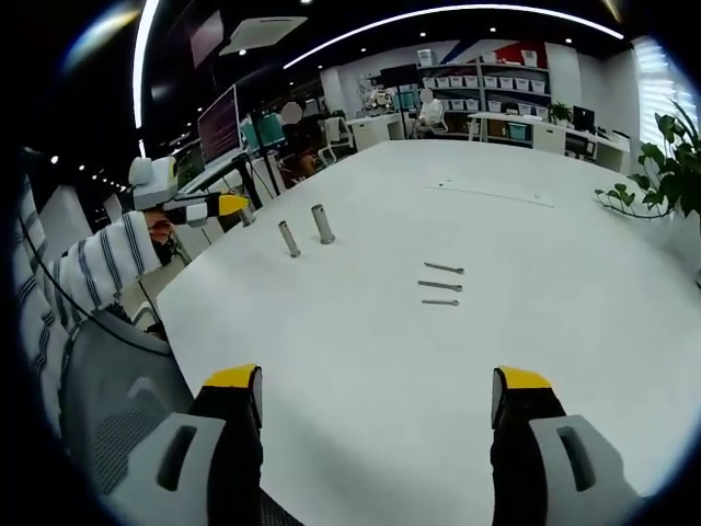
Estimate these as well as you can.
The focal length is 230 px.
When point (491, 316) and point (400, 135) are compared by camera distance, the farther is point (400, 135).
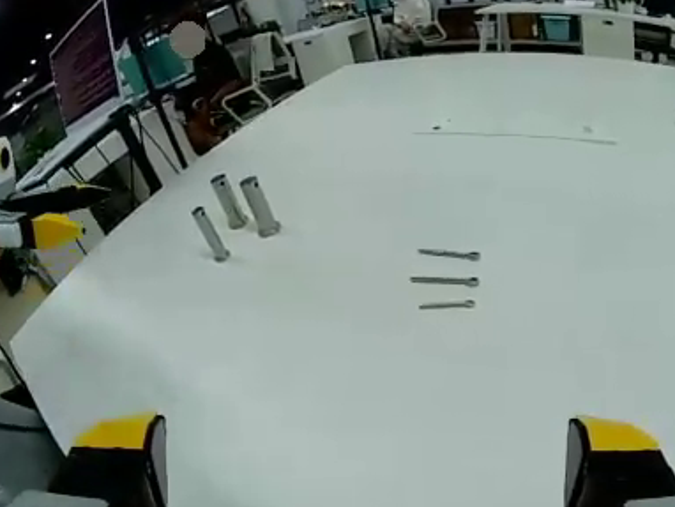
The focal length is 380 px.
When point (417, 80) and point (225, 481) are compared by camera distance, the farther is point (417, 80).
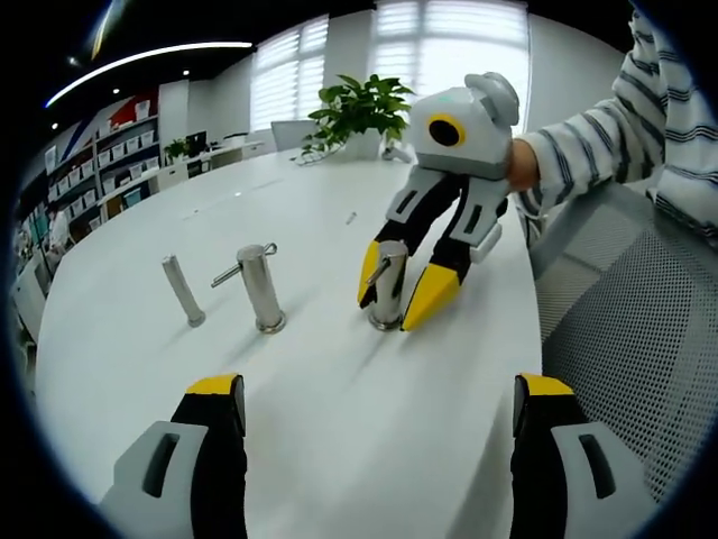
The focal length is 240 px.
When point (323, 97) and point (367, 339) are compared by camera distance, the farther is point (323, 97).
